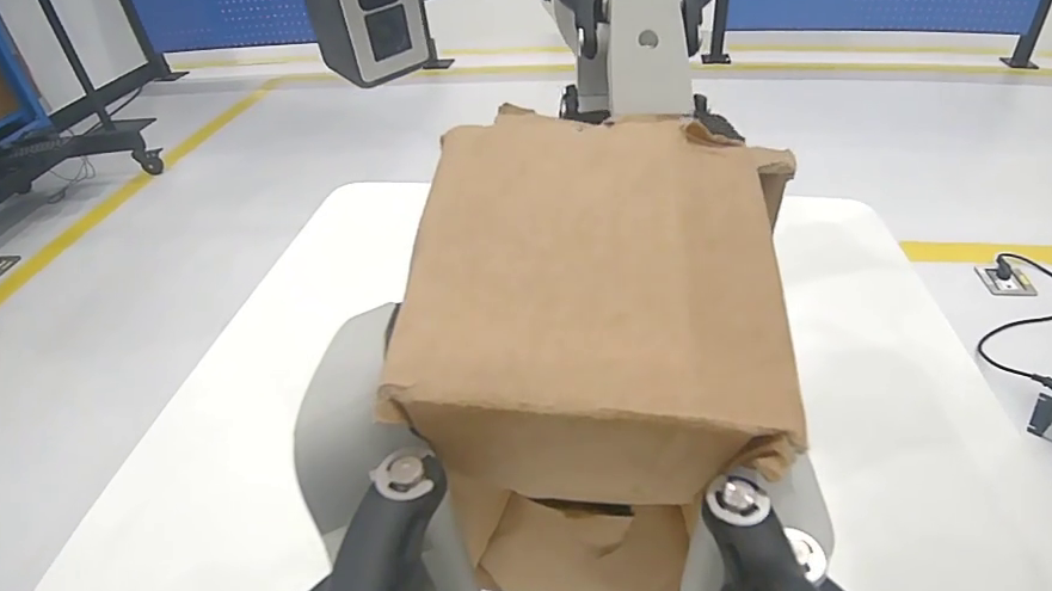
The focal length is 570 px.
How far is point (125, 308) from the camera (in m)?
1.507
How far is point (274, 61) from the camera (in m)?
2.936
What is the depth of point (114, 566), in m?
0.308
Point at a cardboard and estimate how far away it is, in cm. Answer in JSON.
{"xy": [594, 348], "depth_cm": 9.0}
